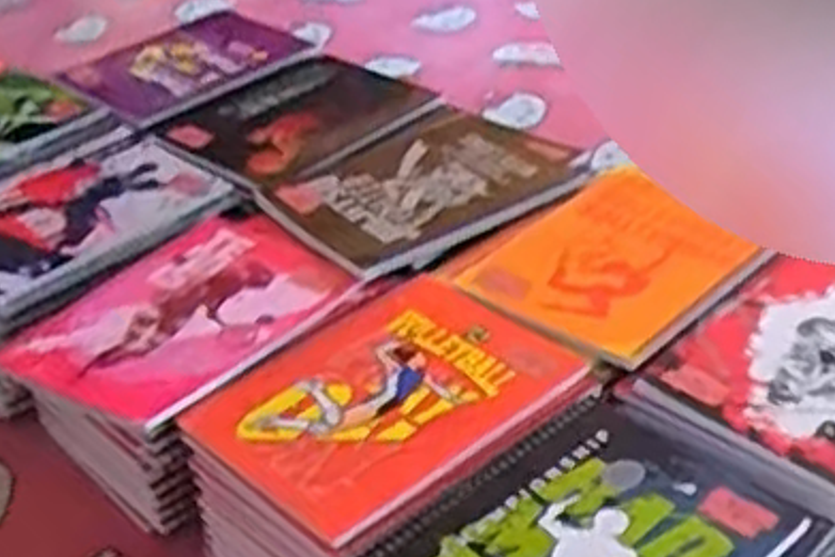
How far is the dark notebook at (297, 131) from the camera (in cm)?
98.7
